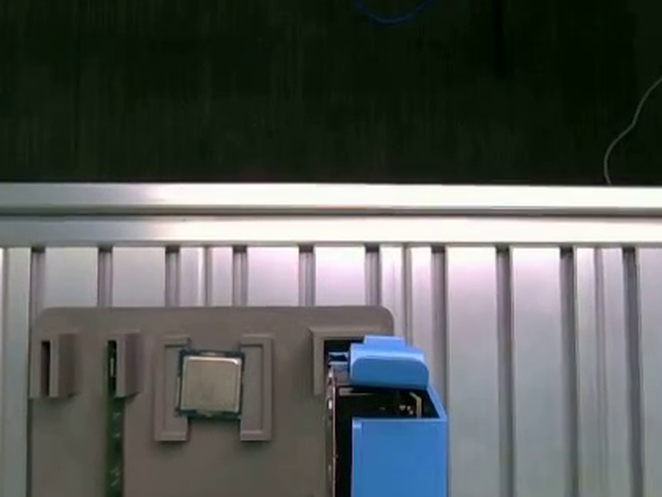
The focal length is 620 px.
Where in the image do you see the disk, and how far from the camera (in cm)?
(390, 455), 12.3 cm

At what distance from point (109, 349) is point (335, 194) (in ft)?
0.509

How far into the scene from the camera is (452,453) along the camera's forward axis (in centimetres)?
35.7

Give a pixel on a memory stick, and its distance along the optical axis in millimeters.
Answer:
(115, 445), 332 millimeters

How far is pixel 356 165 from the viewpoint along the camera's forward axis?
47.05 inches

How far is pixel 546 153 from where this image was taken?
121.4 cm

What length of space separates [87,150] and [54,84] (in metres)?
0.142

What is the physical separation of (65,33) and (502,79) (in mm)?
841

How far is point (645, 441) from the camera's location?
0.362m

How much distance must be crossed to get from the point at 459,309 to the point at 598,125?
39.61 inches

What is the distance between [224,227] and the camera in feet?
1.215

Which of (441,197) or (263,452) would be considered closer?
(263,452)

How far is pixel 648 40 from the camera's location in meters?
1.258

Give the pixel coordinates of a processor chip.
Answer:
(211, 379)

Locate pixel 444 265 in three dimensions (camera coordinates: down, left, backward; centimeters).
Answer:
(1.0, -6.8, -37.5)

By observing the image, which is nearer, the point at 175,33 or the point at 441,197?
the point at 441,197

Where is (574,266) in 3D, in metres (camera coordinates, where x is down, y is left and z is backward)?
(0.011, -0.149, -0.376)

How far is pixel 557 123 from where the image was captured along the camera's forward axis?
1224mm

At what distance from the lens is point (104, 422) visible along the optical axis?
0.346 meters

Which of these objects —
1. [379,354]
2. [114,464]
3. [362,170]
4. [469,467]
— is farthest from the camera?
[362,170]
